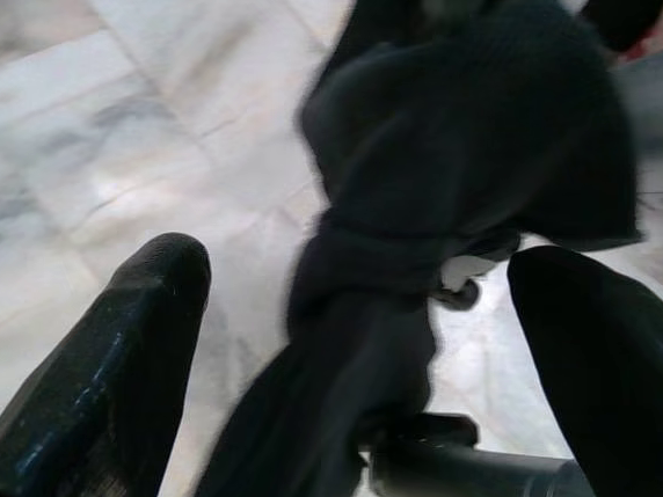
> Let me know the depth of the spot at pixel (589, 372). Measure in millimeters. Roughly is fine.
75
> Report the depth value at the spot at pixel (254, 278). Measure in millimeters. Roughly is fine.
786
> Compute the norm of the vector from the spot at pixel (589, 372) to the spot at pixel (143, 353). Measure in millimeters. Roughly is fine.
68
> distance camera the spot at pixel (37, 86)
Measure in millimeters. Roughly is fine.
844
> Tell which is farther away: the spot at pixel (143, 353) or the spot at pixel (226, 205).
spot at pixel (226, 205)
